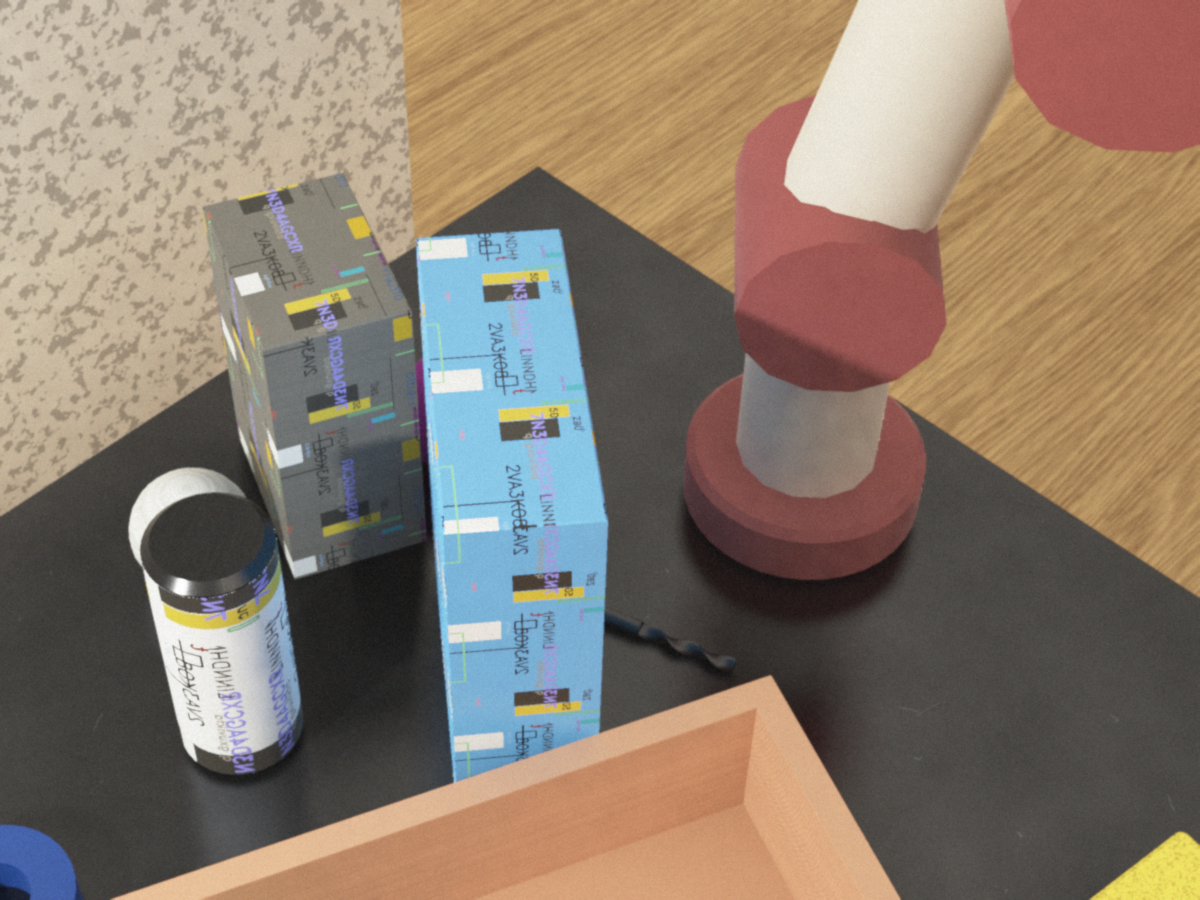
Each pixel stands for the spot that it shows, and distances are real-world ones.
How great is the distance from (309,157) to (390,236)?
0.115m

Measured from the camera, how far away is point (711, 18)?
2.406 metres

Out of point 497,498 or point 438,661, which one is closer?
point 497,498

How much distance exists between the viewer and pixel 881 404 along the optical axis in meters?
0.921

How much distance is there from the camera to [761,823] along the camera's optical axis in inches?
33.70

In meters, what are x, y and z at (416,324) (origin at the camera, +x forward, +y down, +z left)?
(1.066, -0.066, 0.096)

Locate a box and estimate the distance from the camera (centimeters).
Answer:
(511,497), 71.5 centimeters

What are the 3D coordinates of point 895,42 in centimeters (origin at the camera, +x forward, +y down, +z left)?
(76.3, -15.3, -11.1)

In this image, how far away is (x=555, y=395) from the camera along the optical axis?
749 mm

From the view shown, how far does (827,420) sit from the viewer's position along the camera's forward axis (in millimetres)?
907

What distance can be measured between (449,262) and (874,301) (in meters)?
0.176

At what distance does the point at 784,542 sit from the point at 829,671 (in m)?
0.063

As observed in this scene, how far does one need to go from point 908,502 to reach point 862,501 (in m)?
0.022

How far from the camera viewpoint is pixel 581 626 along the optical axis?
29.69 inches

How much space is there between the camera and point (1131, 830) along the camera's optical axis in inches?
34.30

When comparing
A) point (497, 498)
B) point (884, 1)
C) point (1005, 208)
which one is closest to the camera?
point (497, 498)

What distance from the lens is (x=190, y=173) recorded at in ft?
3.709

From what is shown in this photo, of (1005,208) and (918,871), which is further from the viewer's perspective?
(1005,208)
